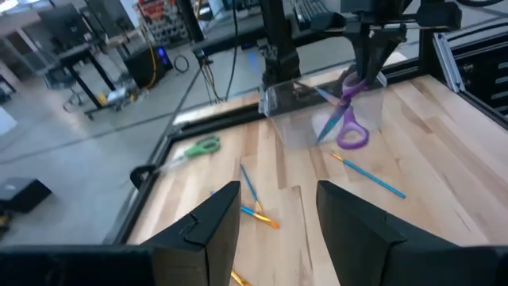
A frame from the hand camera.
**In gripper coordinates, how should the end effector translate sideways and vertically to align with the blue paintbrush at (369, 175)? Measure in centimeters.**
right: 18.8 cm, down: 14.8 cm

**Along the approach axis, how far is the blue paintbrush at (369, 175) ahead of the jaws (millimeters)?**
311 mm

